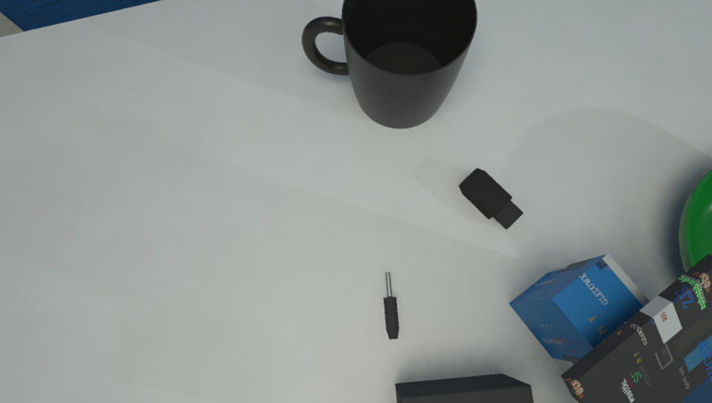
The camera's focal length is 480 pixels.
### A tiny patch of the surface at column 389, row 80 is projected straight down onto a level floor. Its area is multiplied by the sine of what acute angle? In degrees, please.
0 degrees

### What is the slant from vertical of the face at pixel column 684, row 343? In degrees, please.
56 degrees

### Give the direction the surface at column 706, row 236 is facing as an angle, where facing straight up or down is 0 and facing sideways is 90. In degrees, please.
3 degrees

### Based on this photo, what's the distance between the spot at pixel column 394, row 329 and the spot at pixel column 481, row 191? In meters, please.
0.12 m

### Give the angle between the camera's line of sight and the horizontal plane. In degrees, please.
76 degrees

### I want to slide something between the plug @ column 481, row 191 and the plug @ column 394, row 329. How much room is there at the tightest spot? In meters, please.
0.08 m

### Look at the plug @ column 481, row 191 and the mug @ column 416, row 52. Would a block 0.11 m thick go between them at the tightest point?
Nope

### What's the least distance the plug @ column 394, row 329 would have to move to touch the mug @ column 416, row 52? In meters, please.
0.11 m

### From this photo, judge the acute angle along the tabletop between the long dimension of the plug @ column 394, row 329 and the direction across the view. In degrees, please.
86 degrees

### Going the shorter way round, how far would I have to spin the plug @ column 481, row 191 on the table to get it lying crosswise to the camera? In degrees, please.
47 degrees

